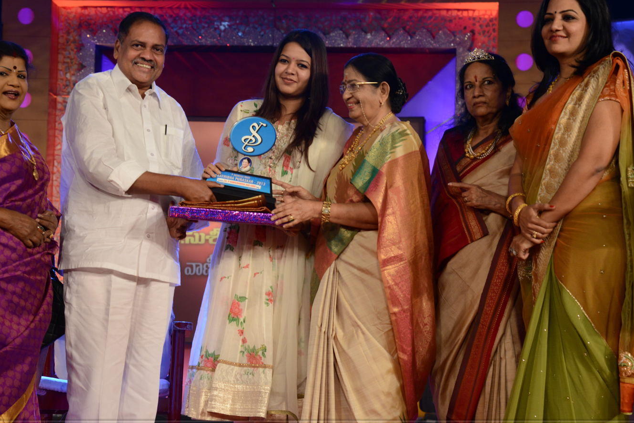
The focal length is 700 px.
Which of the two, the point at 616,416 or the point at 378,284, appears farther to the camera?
the point at 378,284

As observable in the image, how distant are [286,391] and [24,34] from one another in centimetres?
441

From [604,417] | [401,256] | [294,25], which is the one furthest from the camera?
[294,25]

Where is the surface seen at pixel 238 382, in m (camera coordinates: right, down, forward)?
(-0.34, 0.74, 3.00)

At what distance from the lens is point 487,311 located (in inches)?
120

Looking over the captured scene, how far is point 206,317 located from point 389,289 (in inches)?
33.1

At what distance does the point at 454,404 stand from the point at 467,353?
0.75 ft

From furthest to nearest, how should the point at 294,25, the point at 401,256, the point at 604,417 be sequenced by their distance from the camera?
the point at 294,25, the point at 401,256, the point at 604,417

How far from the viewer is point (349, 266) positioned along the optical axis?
10.00 feet

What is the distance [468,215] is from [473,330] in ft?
1.71

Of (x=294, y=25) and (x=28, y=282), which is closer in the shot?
(x=28, y=282)

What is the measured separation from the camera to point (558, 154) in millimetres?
2721

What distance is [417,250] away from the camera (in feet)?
9.97

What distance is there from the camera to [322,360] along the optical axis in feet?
9.64

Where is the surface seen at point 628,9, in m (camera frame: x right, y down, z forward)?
(2.61, -1.70, 5.87)

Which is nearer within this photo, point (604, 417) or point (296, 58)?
point (604, 417)

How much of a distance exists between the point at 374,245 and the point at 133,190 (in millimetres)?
1064

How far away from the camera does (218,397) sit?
299 cm

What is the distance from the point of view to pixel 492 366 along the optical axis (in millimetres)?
3025

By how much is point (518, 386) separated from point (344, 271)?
0.85 meters

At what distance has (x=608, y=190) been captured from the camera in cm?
261

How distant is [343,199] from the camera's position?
10.3 ft

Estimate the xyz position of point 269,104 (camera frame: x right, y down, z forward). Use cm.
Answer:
(-23, -51, 333)
